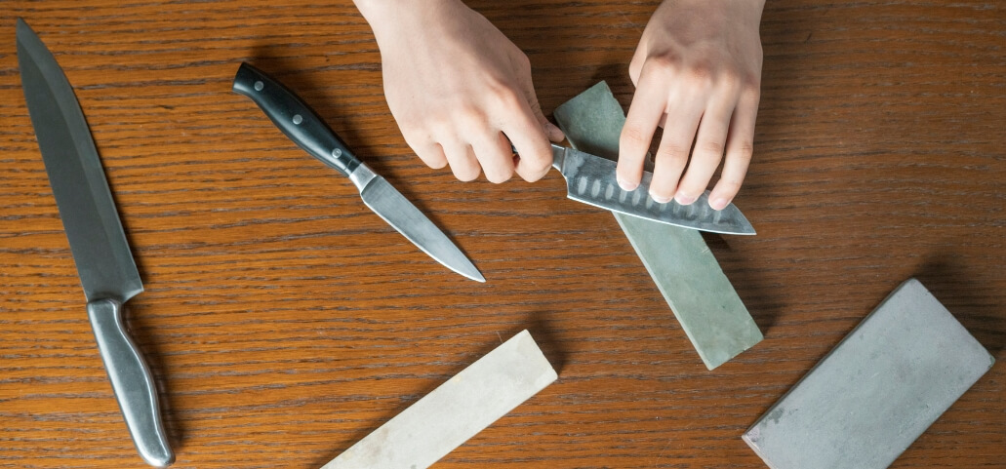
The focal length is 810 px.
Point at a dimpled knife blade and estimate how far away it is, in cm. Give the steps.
Position in the image: (639, 199)
Opposite edges: (552, 165), (753, 233)
Span in the image = sqrt((753 - 552)^2 + (233 - 165)^2) = 212 px
True span: about 13.6 cm
Distance = focal length * true span / span in the image = 810 * 13.6 / 212 = 52.0 cm
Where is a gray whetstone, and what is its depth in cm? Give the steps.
Position in the image: (667, 244)
Opposite edges: (575, 97), (736, 355)
Span in the image = sqrt((736 - 575)^2 + (355 - 97)^2) = 304 px
True span: about 20.0 cm
Distance = focal length * true span / span in the image = 810 * 20.0 / 304 = 53.3 cm
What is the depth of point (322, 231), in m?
0.550
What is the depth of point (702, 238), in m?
0.536
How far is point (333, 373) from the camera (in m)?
0.548
